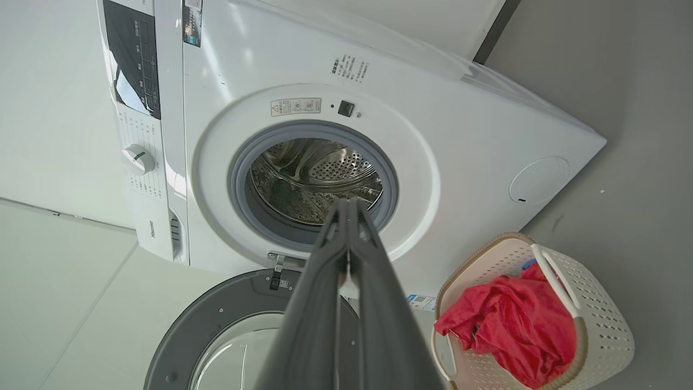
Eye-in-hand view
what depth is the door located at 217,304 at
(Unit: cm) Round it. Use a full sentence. The distance from the camera to the door located at 217,304 is 57 cm.
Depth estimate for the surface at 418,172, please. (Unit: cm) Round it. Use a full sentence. In camera coordinates, the surface at 418,172 has a depth of 50 cm.
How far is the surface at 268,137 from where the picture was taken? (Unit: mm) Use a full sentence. From the lens, the surface at 268,137 is about 463 mm away.
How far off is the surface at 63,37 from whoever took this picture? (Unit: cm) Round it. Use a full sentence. Relative to the camera, the surface at 63,37 sits at a depth of 86 cm.
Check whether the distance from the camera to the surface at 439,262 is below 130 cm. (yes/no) Yes
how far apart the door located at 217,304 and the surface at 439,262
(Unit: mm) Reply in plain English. Straight-line distance, the door located at 217,304 to the surface at 439,262: 516 mm.
